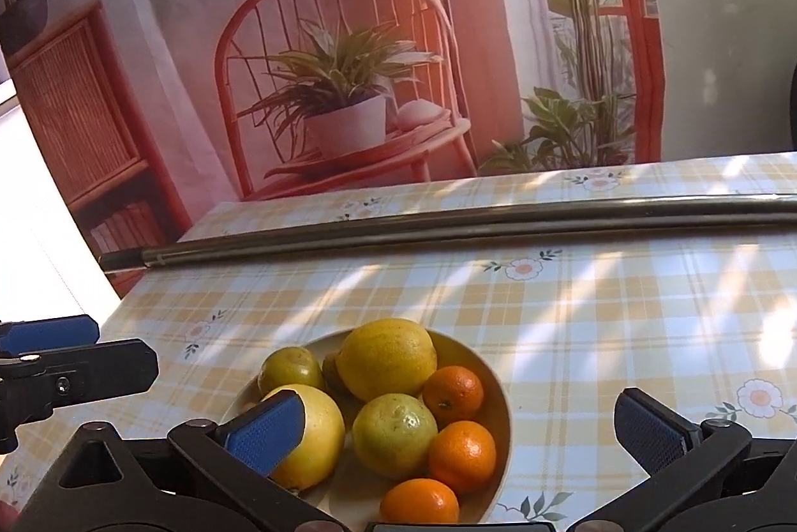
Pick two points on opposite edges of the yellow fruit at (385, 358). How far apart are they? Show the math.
Actual span: about 6.3 cm
Edge pixels: (337, 366), (435, 350)
Span in the image = sqrt((435 - 337)^2 + (366 - 350)^2) = 99 px
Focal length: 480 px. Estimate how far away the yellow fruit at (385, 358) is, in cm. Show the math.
Distance = focal length * actual span / span in the image = 480 * 6.3 / 99 = 30.5 cm
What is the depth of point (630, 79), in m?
0.916
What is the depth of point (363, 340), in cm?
28.7
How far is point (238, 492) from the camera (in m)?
0.063
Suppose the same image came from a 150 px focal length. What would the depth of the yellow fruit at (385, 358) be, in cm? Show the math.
Distance = focal length * actual span / span in the image = 150 * 6.3 / 99 = 9.5 cm
